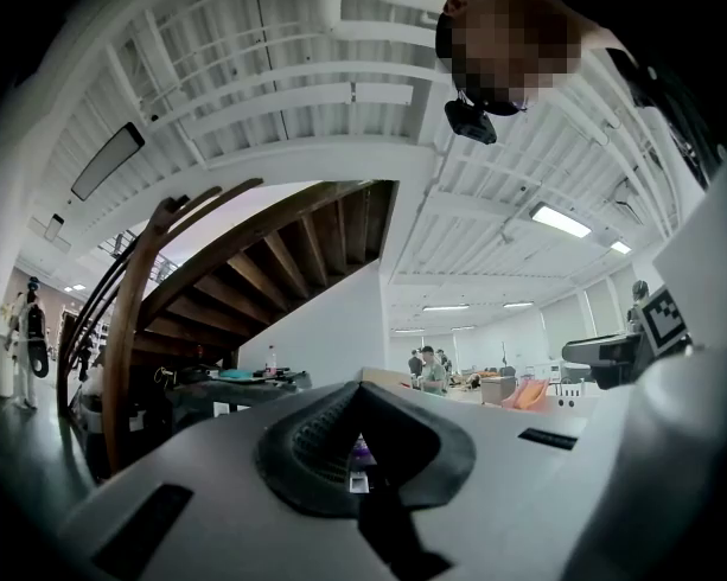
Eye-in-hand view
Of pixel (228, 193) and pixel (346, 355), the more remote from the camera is pixel (346, 355).
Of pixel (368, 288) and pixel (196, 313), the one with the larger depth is pixel (368, 288).
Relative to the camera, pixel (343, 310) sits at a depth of 2.11 m.
